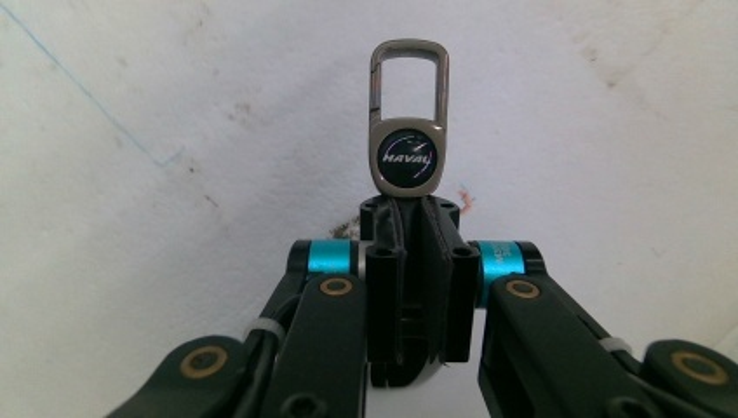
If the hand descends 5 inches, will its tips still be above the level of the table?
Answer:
No.
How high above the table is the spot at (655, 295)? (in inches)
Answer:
0.0
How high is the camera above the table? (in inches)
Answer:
6.8
